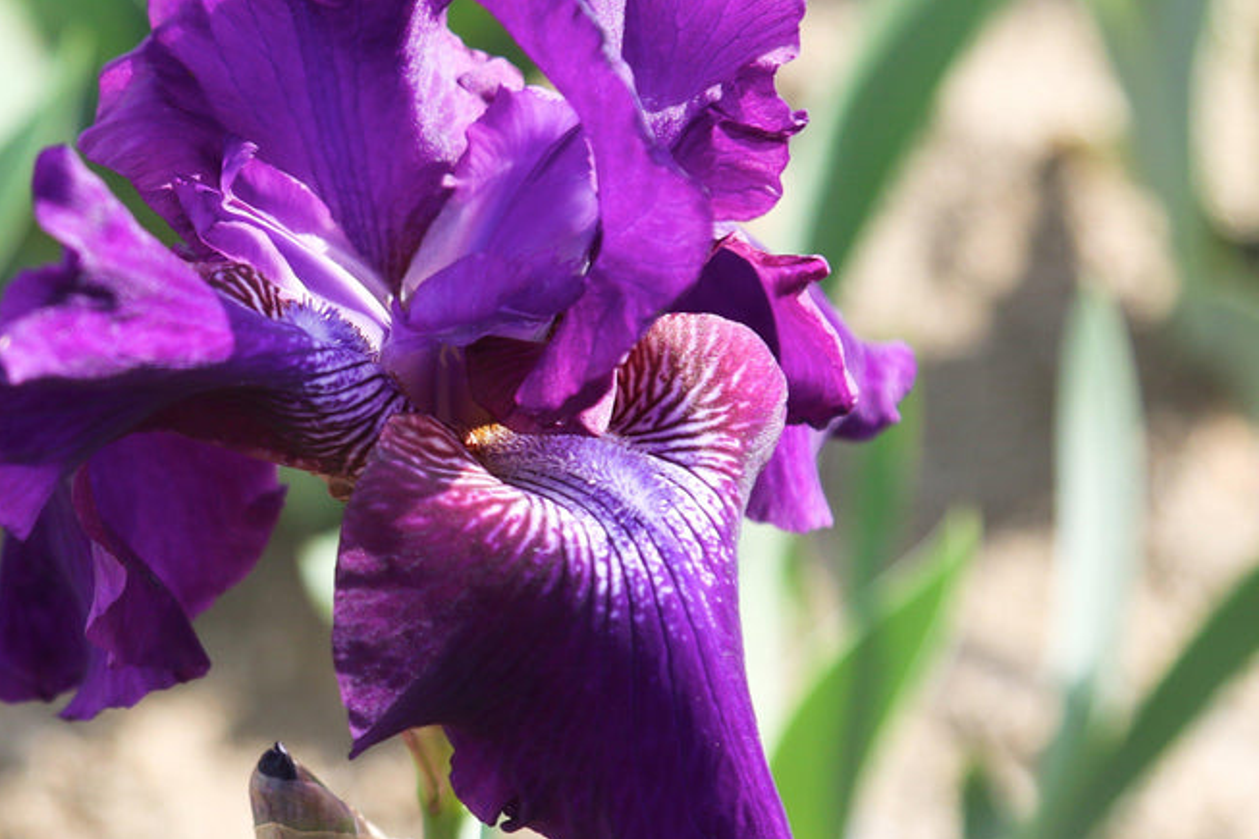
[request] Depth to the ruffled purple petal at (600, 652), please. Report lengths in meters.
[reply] Approx. 0.291 meters
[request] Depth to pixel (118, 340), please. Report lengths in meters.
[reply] Approx. 0.288 meters
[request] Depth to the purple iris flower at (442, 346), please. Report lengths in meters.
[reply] Approx. 0.325 meters
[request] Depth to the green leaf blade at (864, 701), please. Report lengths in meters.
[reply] Approx. 0.503 meters
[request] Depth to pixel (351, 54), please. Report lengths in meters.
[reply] Approx. 0.332 meters
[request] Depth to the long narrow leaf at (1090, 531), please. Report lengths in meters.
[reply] Approx. 0.581 meters
